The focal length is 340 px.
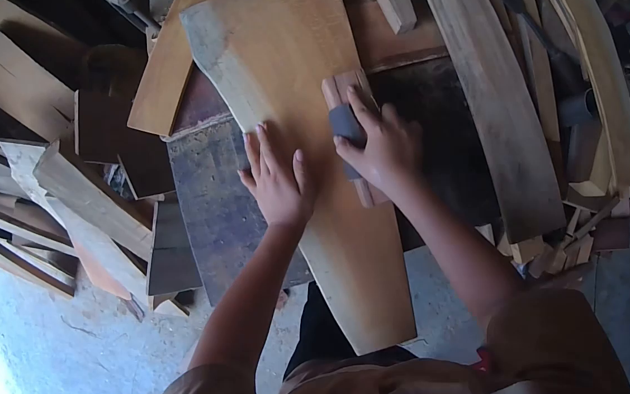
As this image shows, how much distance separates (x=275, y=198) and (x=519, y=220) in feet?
1.16

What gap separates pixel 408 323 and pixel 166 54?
575 mm

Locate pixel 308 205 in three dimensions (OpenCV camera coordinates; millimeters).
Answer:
(-9, 11, 457)

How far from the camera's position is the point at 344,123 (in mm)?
432

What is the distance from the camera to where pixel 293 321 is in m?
1.27

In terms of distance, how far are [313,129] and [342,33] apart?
0.16 m

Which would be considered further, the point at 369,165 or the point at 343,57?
the point at 343,57

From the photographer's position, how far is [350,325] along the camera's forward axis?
0.49 meters

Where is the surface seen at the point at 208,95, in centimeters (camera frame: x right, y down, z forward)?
(-16.7, -15.5, 50.1)

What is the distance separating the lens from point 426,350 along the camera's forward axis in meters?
1.24

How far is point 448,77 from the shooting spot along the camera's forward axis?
51.0 centimetres

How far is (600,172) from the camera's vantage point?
1.354ft

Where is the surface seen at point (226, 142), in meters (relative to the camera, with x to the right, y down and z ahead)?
(-0.138, -0.083, 0.518)

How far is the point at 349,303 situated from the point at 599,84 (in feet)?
1.77

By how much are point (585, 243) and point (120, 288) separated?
1.97 metres

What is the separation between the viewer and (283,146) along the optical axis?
46.3 cm

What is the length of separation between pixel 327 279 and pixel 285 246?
0.339 ft

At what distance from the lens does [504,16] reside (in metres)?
0.45

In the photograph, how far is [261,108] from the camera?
0.48 meters
